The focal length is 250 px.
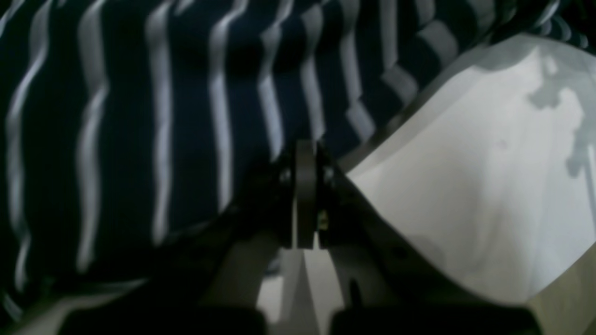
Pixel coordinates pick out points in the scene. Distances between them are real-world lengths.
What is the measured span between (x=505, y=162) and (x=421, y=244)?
0.102 m

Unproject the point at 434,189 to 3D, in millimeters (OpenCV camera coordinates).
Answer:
(101, 15, 194)

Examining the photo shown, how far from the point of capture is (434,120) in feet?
0.666

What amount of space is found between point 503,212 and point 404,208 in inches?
3.28

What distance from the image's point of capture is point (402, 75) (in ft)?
0.576

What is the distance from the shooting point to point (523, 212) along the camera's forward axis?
202mm

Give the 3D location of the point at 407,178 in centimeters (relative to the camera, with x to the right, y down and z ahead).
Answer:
(8.0, 0.7, 19.3)

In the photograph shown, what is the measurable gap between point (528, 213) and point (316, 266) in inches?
7.09

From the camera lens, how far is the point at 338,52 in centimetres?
16.8

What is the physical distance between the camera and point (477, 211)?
0.196m

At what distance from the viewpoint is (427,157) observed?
0.197 metres

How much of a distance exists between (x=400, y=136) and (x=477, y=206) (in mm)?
82

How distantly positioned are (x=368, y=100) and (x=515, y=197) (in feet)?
0.484

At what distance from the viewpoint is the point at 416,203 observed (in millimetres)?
190

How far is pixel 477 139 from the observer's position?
0.673 ft

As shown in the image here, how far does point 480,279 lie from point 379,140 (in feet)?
0.421

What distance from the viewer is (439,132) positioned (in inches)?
7.94

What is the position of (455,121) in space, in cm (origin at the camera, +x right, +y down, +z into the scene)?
(12.4, -4.0, 20.5)
